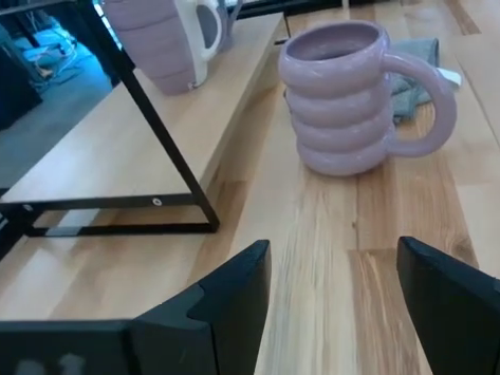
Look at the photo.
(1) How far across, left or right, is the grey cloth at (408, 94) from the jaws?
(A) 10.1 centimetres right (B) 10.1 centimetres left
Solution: (A) 10.1 centimetres right
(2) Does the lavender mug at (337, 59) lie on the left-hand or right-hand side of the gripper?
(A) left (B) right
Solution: (B) right
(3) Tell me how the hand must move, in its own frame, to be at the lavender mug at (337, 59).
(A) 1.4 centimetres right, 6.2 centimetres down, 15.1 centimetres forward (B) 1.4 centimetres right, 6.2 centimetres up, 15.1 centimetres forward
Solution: (B) 1.4 centimetres right, 6.2 centimetres up, 15.1 centimetres forward
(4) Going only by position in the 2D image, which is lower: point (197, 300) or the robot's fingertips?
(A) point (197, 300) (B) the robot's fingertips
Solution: (A) point (197, 300)
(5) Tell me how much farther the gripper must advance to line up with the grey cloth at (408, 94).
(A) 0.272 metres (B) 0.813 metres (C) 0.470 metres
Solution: (A) 0.272 metres
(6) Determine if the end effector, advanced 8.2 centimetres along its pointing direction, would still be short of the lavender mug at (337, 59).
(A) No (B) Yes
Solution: (B) Yes
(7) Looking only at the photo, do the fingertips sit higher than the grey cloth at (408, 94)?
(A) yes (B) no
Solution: (B) no
